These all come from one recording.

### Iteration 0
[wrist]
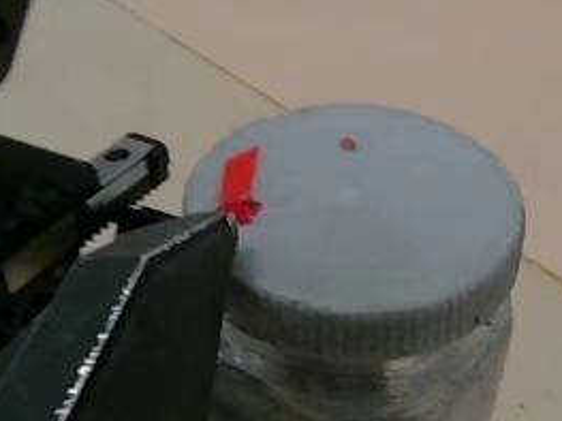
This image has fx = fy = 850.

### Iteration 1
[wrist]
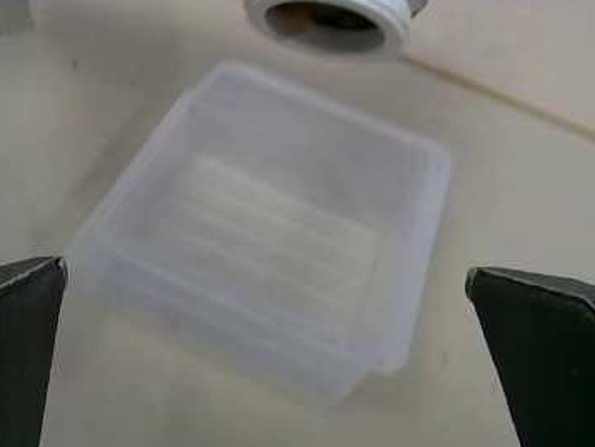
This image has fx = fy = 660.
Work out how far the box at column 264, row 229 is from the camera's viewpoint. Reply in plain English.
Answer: Around 10.0 inches.
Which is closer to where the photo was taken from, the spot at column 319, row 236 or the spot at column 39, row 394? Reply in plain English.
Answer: The spot at column 39, row 394 is nearer.
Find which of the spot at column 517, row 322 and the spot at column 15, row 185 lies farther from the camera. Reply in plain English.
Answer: The spot at column 15, row 185 sits farther back.
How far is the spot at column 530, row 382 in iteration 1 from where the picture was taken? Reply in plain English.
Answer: 3.6 inches, roughly.
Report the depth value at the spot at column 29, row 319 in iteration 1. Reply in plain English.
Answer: Maybe 3.3 inches.
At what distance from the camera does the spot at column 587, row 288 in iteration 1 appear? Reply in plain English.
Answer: Maybe 3.4 inches.
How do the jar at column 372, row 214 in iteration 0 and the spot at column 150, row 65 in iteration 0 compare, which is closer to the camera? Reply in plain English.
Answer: The jar at column 372, row 214 in iteration 0 is closest.
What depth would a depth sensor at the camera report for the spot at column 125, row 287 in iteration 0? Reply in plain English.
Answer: I'd estimate 3.0 inches.
